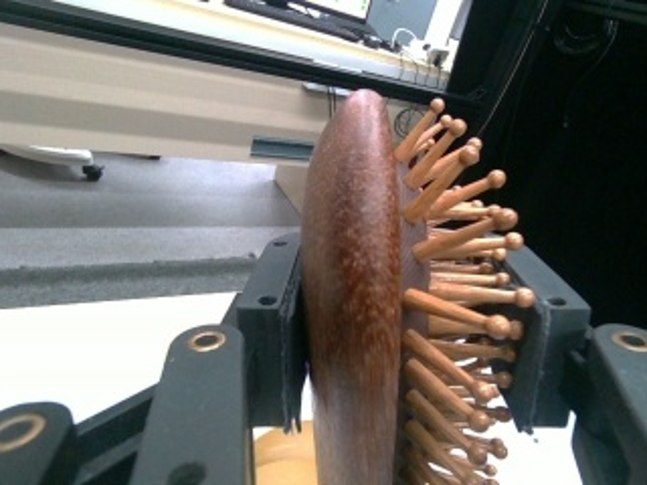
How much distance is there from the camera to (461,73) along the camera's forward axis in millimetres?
1217

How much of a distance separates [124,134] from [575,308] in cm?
134.2

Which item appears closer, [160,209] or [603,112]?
[603,112]

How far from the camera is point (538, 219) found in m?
1.313

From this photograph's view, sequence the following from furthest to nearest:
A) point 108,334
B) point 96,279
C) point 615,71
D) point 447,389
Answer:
1. point 96,279
2. point 615,71
3. point 108,334
4. point 447,389

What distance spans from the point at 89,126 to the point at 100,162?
0.667m

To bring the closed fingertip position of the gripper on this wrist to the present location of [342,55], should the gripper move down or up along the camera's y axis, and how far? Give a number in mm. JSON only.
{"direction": "up", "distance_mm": 556}

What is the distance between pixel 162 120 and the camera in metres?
1.253

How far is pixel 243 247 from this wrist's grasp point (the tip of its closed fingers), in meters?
1.499

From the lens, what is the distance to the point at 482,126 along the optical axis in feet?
4.052

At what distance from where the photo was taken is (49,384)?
28.1 cm

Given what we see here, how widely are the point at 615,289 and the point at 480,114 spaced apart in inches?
23.89

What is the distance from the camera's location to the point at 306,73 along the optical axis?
3.246 ft

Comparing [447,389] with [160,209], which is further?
[160,209]

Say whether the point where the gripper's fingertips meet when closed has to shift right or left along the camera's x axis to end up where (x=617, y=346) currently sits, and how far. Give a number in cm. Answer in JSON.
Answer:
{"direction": "right", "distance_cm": 3.1}

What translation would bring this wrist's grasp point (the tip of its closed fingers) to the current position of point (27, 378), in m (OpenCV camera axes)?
(-0.201, 0.078, 0.170)

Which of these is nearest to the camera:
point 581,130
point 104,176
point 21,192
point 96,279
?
point 581,130

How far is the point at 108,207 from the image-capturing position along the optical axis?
5.215 ft

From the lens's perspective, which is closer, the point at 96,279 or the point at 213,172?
the point at 96,279

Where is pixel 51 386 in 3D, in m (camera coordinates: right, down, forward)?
(-0.168, 0.090, 0.280)

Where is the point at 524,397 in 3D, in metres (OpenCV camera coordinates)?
(0.038, 0.029, 0.081)

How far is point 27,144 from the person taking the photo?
1162 mm

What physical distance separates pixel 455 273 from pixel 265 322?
0.042 meters

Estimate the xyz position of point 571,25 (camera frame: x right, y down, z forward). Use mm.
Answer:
(669, -587, 1139)

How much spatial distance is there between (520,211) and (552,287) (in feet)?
4.690

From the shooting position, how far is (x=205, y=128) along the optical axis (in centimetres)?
131.3
